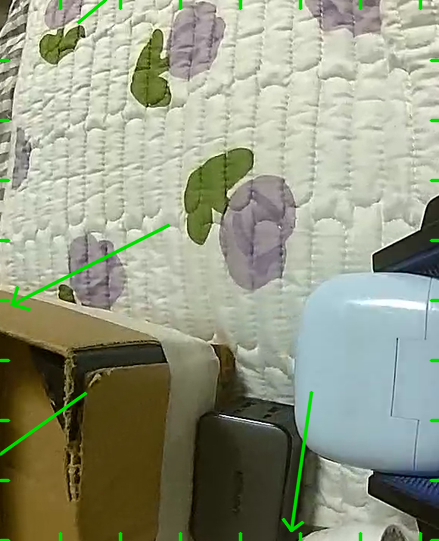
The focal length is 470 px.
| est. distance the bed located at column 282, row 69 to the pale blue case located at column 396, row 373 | 5.9 inches |
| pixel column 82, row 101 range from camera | 10.6 inches |
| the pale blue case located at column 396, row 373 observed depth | 3.9 inches |
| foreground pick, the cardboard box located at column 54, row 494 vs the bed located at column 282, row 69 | the bed |
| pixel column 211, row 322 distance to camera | 8.6 inches |
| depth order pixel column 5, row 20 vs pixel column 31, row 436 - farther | pixel column 5, row 20 |
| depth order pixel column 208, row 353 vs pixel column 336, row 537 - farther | pixel column 208, row 353 |
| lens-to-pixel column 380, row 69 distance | 6.6 inches |
